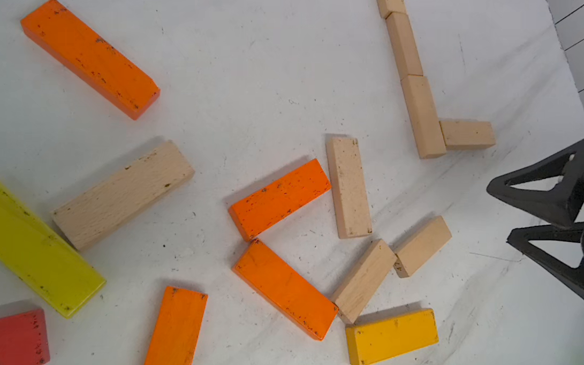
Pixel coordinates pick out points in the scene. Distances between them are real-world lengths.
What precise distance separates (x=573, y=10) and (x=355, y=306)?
2.309ft

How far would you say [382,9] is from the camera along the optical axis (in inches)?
16.64

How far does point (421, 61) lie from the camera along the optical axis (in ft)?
1.44

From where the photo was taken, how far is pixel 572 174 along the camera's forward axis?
22.9 centimetres

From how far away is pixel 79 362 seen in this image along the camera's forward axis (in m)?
0.23

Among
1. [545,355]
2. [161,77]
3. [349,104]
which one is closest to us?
[161,77]

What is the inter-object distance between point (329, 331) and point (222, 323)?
0.09 meters

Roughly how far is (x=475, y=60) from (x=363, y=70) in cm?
20.0

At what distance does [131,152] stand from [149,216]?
47 mm

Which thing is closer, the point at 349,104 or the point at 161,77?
the point at 161,77

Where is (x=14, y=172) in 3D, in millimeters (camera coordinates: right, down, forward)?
(-178, -6, 243)

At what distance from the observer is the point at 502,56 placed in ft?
1.69

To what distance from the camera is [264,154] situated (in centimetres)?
31.9

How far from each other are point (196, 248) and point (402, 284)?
0.647ft

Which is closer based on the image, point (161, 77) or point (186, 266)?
point (186, 266)

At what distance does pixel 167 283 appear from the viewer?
0.26m

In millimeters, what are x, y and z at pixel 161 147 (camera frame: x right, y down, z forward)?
(-94, -23, 271)

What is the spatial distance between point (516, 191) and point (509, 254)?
201 millimetres

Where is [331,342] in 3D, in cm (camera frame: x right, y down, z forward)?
(3.5, 12.7, 29.9)

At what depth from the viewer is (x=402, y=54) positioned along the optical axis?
1.340 ft

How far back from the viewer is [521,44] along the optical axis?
548mm

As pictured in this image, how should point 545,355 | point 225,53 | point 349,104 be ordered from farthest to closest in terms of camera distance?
point 545,355 → point 349,104 → point 225,53

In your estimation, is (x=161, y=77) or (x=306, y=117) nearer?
(x=161, y=77)
